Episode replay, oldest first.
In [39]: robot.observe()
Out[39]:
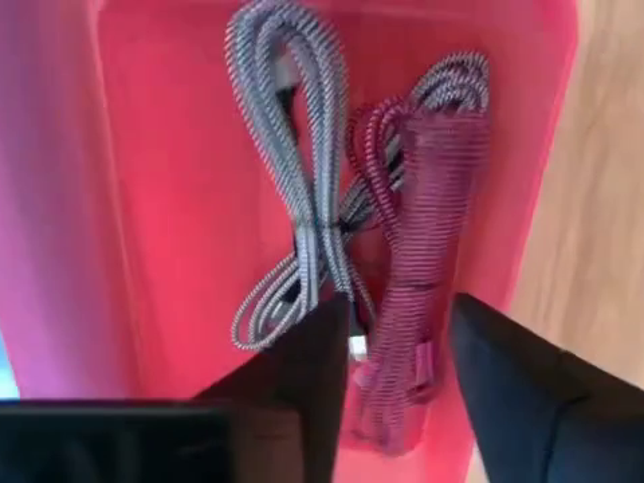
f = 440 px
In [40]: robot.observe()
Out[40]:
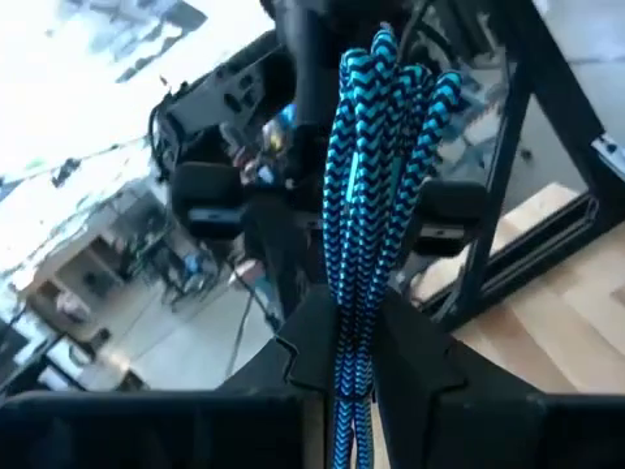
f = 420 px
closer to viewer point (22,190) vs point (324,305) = point (324,305)
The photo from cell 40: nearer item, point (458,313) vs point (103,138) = point (458,313)
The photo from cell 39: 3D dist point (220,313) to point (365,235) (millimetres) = 99
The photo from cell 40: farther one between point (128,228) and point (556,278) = point (128,228)
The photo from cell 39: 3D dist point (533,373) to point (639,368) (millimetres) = 193
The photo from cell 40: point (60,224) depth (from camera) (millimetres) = 3916
